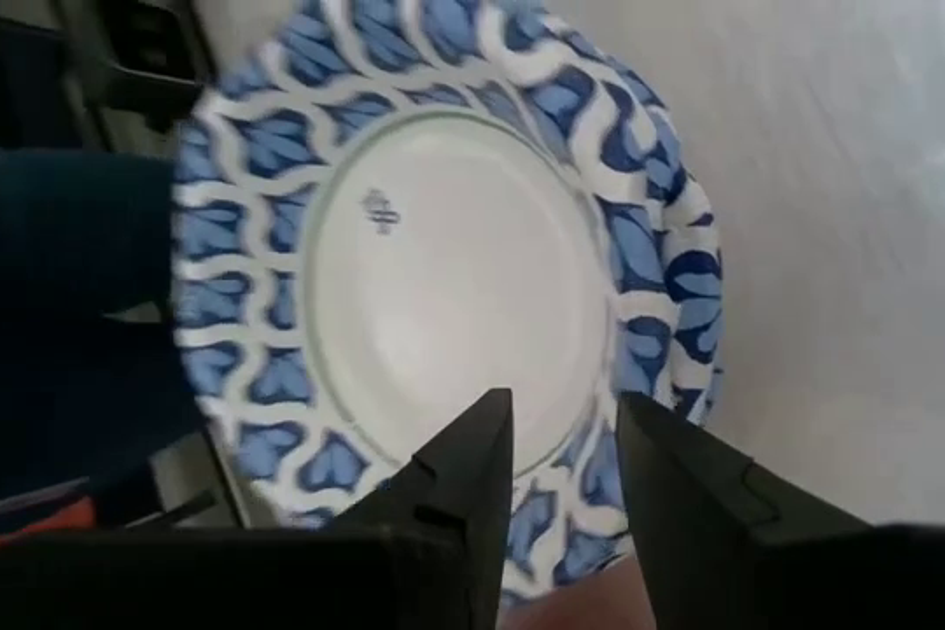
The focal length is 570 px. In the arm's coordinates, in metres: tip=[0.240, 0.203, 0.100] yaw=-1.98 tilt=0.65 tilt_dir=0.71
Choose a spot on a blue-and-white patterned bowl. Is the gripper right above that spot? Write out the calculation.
Blue-and-white patterned bowl: at (368, 67)
Spot straight below the gripper: (679, 370)
Offset right in the picture: about -0.082 m
Offset up in the picture: about 0.089 m
Picture right, in the arm's axes = (cos(yaw), sin(yaw)) = (cos(-1.98), sin(-1.98)) = (-0.398, -0.917)
Picture up, in the arm's axes = (-sin(yaw), cos(yaw)) = (0.917, -0.398)
Move = offset right * picture right + offset up * picture up = -0.082 * (-0.398, -0.917) + 0.089 * (0.917, -0.398) = (0.114, 0.040) m
Goal = tip + move = (0.240, 0.203) + (0.114, 0.040) = (0.354, 0.243) m
Distance to move = sqrt(0.114^2 + 0.040^2) = 0.121 m
Lined up (within 0.02 m)? 0.121 >= 0.02, so no
